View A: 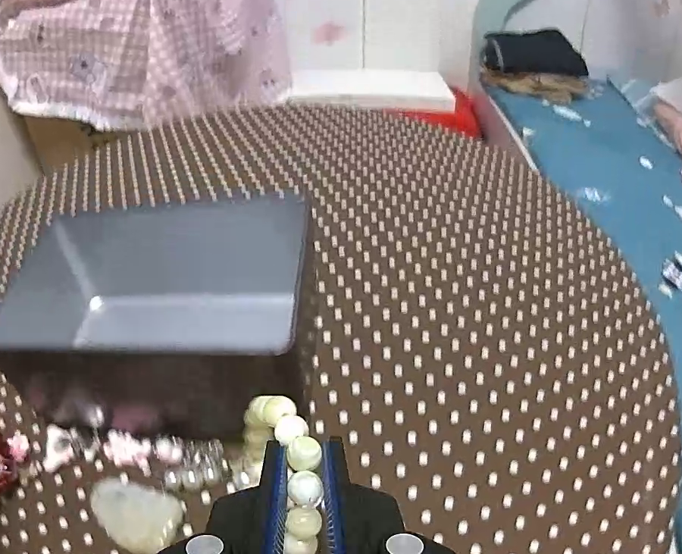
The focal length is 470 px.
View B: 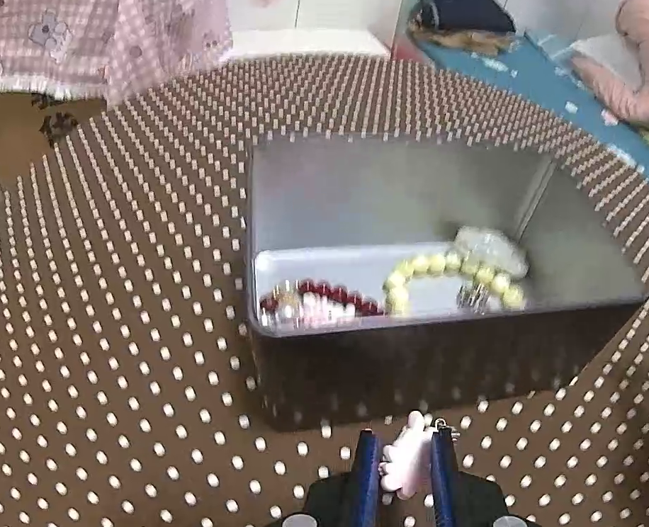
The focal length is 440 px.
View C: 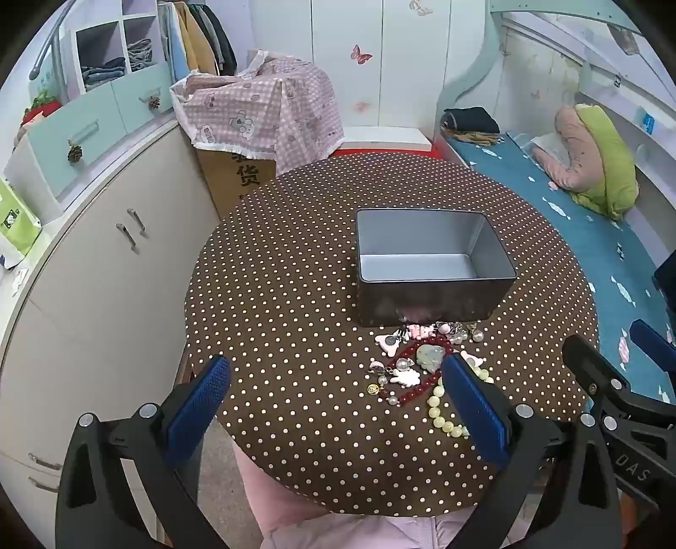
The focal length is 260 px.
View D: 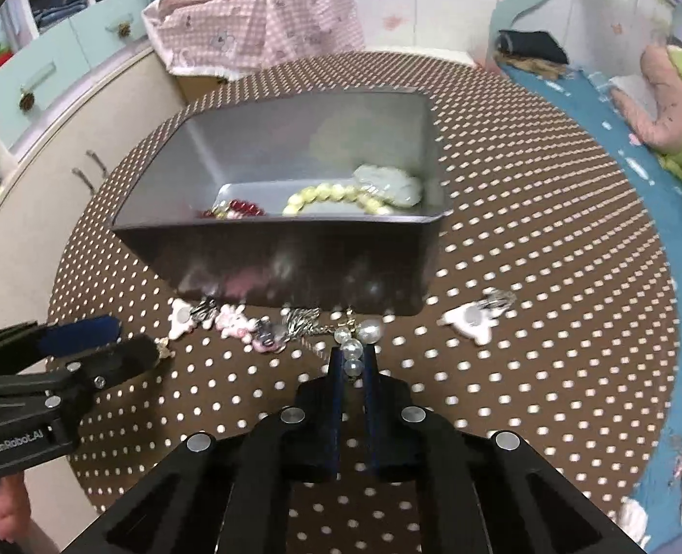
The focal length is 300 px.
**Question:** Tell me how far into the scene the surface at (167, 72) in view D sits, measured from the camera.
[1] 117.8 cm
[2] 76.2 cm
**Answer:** 2

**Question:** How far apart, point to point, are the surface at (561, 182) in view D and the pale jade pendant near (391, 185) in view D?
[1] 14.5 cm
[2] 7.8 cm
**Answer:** 1

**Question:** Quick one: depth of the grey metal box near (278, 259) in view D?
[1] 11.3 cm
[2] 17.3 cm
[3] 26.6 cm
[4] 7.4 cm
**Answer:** 1

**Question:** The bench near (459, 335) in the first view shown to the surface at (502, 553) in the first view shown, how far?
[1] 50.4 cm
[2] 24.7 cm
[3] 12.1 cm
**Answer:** 3

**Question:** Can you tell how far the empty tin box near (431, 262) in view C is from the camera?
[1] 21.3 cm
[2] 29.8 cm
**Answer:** 2

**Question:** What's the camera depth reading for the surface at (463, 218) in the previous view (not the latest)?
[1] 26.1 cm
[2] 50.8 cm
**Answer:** 1

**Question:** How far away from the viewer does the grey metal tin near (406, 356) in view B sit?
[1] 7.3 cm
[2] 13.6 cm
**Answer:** 2

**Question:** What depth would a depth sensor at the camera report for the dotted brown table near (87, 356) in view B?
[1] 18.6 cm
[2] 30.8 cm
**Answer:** 1

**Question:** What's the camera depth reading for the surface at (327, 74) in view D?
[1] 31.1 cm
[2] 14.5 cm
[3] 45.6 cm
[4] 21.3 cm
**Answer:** 1

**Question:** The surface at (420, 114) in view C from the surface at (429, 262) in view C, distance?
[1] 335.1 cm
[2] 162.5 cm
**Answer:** 2

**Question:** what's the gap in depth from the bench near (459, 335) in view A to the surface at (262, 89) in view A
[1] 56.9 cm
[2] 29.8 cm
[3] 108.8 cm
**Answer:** 3

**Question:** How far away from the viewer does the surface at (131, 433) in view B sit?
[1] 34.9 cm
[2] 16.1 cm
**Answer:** 2

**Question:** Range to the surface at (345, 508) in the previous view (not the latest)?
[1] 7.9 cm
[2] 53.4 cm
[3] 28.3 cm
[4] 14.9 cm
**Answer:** 4

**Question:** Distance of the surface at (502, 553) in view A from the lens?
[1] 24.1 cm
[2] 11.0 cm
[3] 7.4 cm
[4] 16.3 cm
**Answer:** 4

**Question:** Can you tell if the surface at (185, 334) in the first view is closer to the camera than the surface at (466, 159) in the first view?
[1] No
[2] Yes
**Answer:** 2

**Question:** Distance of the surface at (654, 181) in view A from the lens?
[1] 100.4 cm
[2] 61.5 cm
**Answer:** 1

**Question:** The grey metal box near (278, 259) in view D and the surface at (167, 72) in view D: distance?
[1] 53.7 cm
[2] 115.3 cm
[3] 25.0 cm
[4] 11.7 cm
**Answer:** 2

